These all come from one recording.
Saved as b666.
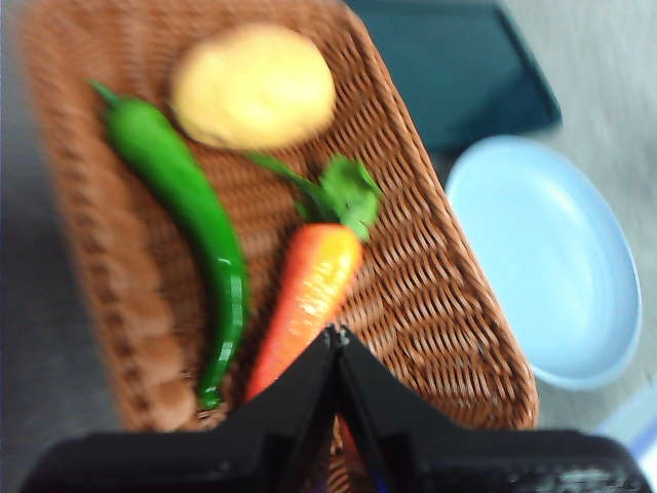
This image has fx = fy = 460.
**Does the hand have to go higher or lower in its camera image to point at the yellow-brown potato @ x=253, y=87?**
up

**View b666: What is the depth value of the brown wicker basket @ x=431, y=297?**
11.1 in

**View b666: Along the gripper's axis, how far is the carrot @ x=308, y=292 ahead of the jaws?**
4.1 in

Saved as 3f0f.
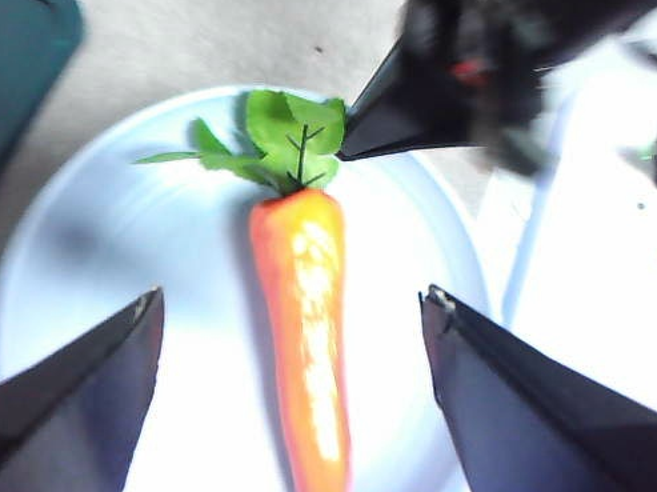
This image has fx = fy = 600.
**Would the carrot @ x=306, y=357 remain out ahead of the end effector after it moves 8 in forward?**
no

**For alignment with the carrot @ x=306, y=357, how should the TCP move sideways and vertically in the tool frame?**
right by 0.2 in, down by 3.7 in

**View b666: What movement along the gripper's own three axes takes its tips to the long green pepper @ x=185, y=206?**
left by 3.0 in, up by 0.3 in, forward by 4.4 in

